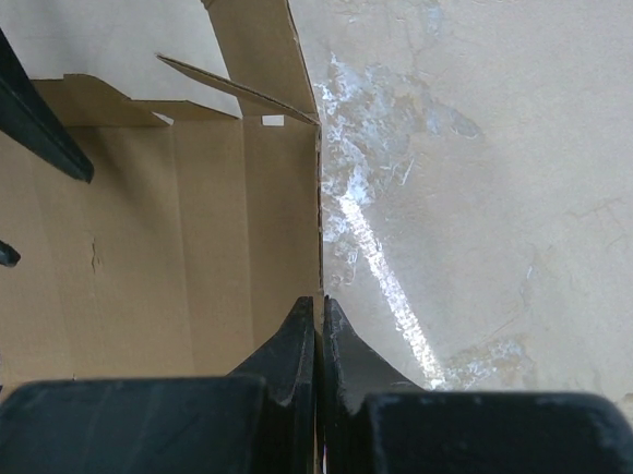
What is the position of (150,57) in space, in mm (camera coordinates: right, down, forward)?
(-115, -125, 302)

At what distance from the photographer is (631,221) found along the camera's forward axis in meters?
0.307

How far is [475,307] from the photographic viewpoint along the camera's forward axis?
30.4cm

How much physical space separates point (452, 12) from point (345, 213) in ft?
0.530

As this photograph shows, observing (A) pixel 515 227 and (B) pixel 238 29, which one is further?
(A) pixel 515 227

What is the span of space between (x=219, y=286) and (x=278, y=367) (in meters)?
0.187

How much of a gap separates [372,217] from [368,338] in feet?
0.282

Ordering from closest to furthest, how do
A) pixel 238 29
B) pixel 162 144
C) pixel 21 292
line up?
pixel 238 29 < pixel 162 144 < pixel 21 292

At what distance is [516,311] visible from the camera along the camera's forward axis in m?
0.305

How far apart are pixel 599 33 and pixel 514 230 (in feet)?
0.508

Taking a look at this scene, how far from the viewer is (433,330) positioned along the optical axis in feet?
0.996

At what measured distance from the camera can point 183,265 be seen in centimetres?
26.6

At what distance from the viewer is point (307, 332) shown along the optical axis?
0.105 meters

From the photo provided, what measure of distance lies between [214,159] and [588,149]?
26.3 centimetres

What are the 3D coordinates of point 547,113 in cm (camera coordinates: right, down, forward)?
(16.6, -8.8, 30.7)

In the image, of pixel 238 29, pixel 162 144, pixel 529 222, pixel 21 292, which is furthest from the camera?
pixel 529 222

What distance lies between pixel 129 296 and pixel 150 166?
0.085m

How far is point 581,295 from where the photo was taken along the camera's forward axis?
30.6 centimetres

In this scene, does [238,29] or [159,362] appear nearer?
[238,29]

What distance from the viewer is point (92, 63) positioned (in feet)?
0.987

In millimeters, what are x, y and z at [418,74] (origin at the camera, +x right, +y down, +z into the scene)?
(72, -115, 305)

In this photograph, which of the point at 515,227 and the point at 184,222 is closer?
the point at 184,222

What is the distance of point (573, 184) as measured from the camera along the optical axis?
0.306m
